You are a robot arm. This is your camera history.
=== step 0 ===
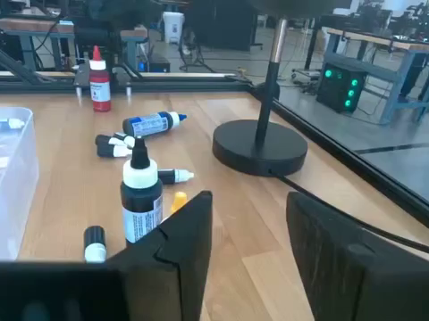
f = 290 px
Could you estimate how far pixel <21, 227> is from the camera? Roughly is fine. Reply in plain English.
Around 0.28 m.

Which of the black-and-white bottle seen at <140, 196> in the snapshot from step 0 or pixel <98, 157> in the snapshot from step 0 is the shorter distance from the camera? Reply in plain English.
The black-and-white bottle seen at <140, 196> in the snapshot from step 0 is closer.

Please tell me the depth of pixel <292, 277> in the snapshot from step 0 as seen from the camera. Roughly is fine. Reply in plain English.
Its depth is about 0.27 m.

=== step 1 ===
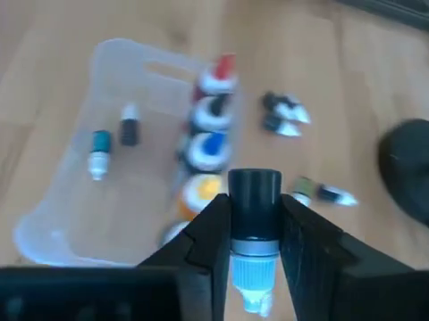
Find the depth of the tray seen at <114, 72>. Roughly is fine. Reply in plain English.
Close to 0.34 m.

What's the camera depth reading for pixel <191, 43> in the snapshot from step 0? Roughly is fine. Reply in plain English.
4.05 m from the camera.

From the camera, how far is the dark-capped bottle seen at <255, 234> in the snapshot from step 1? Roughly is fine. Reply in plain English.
0.09 m.

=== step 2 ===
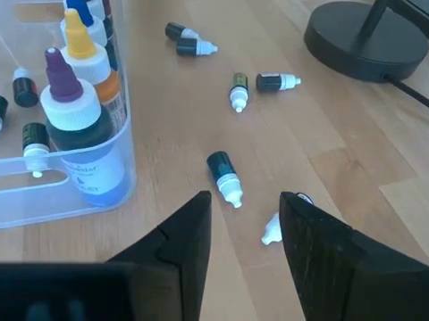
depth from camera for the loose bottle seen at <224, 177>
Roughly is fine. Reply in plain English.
Looks like 0.23 m.

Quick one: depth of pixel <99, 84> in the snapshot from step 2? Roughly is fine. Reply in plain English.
About 0.18 m from the camera.

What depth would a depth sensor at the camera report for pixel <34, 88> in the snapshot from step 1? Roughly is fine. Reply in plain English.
That's 0.30 m.

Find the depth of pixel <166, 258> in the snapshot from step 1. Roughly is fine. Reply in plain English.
About 0.06 m.

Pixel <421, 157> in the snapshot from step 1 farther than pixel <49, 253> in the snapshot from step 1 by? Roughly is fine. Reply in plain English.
The gap is 0.13 m.

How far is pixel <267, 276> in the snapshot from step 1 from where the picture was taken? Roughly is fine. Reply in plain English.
Roughly 0.09 m.

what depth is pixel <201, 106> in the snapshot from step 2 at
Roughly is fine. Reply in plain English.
That's 0.30 m.

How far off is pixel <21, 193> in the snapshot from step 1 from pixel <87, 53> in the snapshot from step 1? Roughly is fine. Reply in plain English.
It comes to 0.17 m.

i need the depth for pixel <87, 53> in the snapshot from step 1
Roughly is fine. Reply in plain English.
0.34 m or so.

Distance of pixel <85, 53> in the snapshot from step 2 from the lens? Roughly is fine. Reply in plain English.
It's about 0.17 m away.

